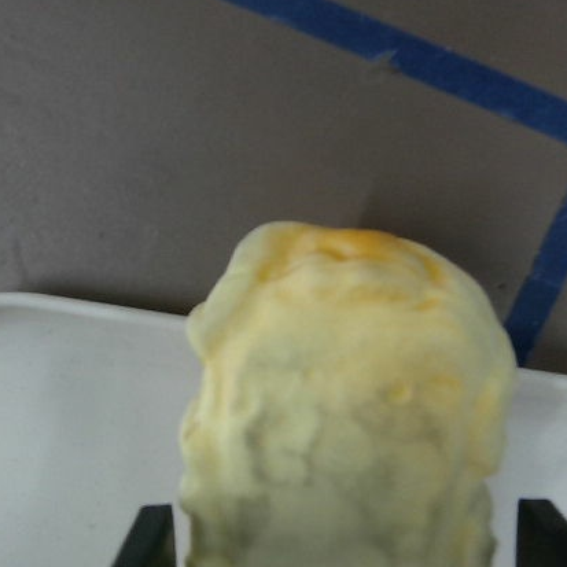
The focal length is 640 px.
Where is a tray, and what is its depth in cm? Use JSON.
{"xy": [18, 416], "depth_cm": 17.4}
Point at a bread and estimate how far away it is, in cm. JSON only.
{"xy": [348, 401], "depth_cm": 12.2}
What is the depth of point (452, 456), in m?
0.123
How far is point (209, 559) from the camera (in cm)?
13.4
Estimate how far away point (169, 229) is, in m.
0.168
